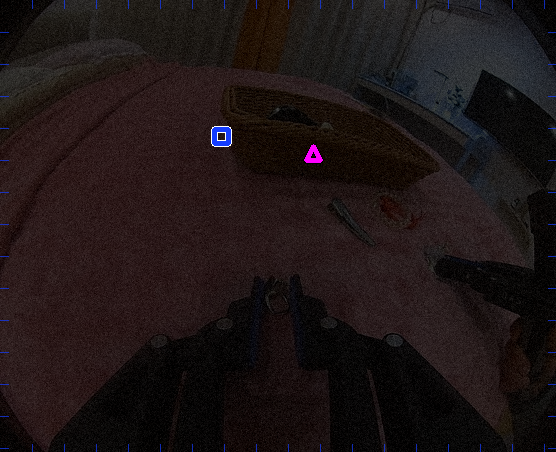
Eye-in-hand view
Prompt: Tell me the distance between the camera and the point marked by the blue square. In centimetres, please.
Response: roughly 25 cm

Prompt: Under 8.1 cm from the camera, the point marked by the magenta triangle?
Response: no

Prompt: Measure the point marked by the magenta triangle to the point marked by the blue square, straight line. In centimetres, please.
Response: roughly 13 cm

